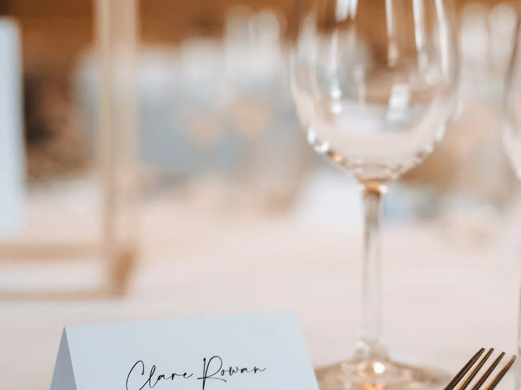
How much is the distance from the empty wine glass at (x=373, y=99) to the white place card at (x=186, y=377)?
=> 6.4 in
